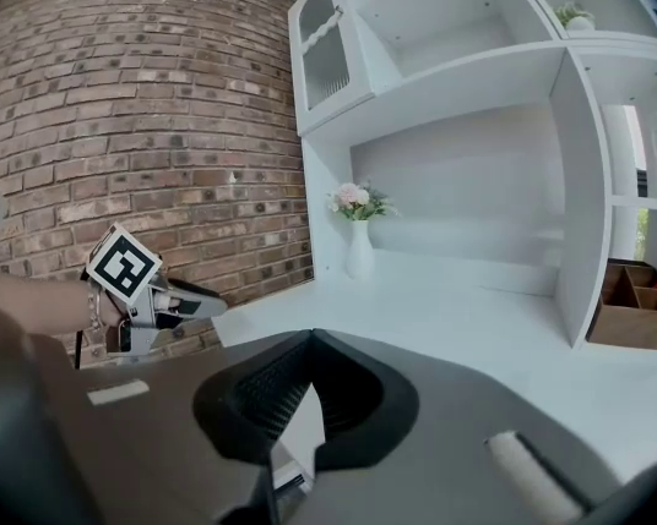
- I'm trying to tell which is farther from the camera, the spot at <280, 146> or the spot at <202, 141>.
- the spot at <280, 146>
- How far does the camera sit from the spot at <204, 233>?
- 19.4in
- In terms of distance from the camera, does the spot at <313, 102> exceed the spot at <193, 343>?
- no
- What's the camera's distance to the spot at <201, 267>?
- 19.9in
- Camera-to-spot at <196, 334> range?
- 20.4in
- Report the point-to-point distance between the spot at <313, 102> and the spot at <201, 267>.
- 24.7in
